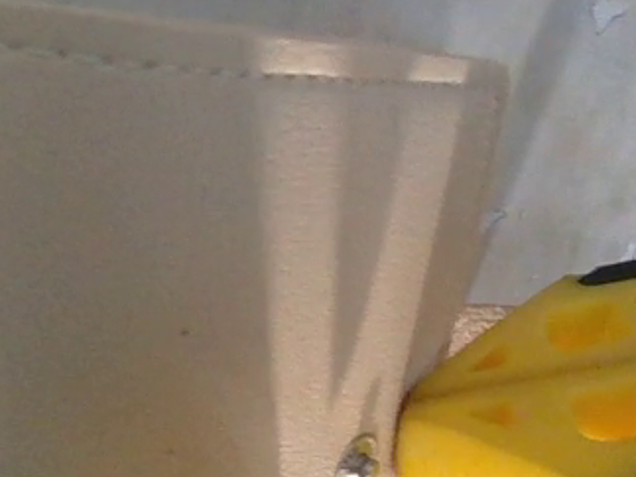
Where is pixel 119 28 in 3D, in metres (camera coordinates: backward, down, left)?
(-0.063, -0.017, 0.016)

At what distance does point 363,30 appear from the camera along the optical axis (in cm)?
10.7

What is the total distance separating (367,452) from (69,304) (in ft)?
0.174

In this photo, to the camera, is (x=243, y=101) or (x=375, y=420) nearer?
(x=243, y=101)

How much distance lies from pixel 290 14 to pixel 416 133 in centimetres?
2.1

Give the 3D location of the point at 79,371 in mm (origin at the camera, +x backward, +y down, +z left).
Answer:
(-65, 11, 20)

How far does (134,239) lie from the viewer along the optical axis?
6.5 cm

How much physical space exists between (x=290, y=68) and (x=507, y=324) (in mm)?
60

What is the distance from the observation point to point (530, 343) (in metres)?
0.111

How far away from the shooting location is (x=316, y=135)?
0.078 meters

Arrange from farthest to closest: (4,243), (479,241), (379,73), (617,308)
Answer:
(479,241) → (617,308) → (379,73) → (4,243)

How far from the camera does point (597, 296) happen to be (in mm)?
115

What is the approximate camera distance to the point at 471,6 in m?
0.125

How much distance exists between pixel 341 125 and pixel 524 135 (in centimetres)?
7.6

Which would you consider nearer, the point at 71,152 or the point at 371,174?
the point at 71,152

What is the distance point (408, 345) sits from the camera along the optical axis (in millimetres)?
107

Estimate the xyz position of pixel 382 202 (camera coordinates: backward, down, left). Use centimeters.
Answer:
(-9.2, -0.4, -0.8)

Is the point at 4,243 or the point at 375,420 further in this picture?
the point at 375,420

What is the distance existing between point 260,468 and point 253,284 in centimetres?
2.2

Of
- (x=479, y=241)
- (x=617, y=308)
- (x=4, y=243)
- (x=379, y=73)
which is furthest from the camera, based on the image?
(x=479, y=241)

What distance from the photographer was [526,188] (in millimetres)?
154

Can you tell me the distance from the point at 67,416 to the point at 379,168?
0.044 metres

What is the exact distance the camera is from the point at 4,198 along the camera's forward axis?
61 millimetres
